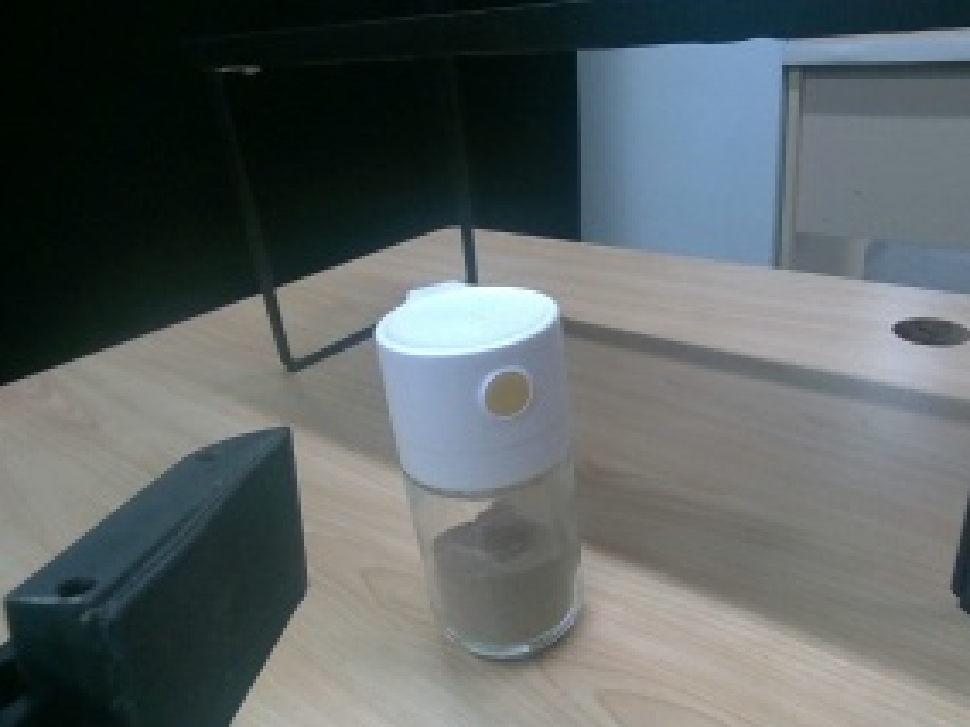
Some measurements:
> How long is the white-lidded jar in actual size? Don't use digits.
Seventeen centimetres
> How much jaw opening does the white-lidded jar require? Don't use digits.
Seven centimetres
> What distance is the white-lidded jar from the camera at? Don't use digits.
Twenty-nine centimetres
